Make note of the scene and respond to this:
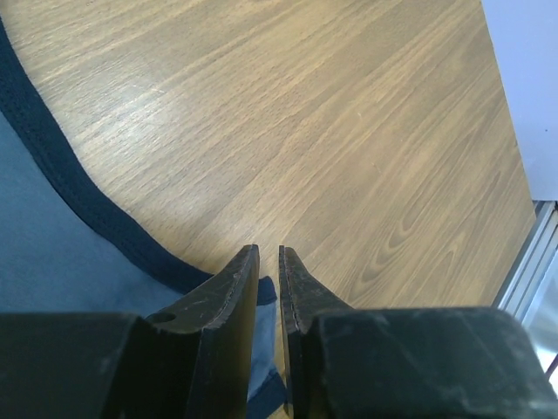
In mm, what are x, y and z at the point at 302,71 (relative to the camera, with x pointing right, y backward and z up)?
(14, -228, 96)

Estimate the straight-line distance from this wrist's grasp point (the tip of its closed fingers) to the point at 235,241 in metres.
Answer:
0.060

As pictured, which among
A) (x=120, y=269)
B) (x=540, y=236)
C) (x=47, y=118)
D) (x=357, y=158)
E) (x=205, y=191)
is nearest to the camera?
(x=47, y=118)

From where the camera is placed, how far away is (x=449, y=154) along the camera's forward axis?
34.0 centimetres

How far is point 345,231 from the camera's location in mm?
259

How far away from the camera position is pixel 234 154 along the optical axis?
20.2 centimetres

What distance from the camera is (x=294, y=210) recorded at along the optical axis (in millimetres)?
230

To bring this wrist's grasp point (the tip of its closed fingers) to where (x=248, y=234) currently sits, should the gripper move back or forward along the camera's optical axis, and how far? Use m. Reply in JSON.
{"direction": "forward", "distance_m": 0.061}

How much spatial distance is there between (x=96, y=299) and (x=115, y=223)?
0.037 metres

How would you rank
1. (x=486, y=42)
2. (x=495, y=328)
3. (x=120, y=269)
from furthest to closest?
(x=486, y=42)
(x=120, y=269)
(x=495, y=328)

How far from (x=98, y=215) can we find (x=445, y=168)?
0.308 meters

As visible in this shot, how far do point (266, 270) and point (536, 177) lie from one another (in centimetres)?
47.9

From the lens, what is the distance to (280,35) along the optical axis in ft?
0.711

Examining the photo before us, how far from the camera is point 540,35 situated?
381 millimetres

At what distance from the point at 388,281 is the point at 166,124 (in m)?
0.217

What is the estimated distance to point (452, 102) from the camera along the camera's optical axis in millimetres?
339

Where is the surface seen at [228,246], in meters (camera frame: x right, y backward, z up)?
(-0.031, -0.203, -0.019)

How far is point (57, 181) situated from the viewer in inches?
5.93

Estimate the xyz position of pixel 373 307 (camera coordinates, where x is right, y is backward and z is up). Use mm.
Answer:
(76, -282, -77)

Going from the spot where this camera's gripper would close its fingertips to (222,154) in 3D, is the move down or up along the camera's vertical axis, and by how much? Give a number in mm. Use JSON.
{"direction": "up", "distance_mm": 51}

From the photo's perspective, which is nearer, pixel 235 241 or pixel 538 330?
pixel 235 241

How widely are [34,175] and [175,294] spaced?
0.086m

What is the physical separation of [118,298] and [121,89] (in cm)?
10.2

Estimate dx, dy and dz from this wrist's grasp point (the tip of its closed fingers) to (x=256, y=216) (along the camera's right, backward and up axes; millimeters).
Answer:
(-9, -63, 15)

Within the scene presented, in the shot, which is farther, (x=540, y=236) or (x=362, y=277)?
(x=540, y=236)

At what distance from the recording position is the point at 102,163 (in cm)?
16.2
